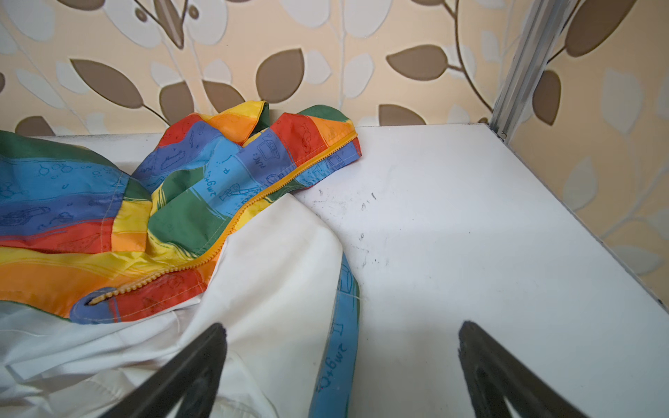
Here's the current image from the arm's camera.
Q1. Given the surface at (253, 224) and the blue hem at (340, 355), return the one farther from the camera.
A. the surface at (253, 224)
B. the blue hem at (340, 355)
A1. A. the surface at (253, 224)

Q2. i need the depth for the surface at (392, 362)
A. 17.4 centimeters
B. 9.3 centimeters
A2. A. 17.4 centimeters

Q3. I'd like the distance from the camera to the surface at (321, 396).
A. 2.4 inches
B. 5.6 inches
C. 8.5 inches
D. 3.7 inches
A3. B. 5.6 inches

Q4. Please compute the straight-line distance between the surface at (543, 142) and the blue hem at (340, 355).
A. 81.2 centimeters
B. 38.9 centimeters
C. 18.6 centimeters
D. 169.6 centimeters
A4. B. 38.9 centimeters

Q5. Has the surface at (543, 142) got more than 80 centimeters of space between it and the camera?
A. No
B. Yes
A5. A. No

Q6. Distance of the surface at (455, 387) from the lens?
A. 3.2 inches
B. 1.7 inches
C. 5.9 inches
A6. A. 3.2 inches

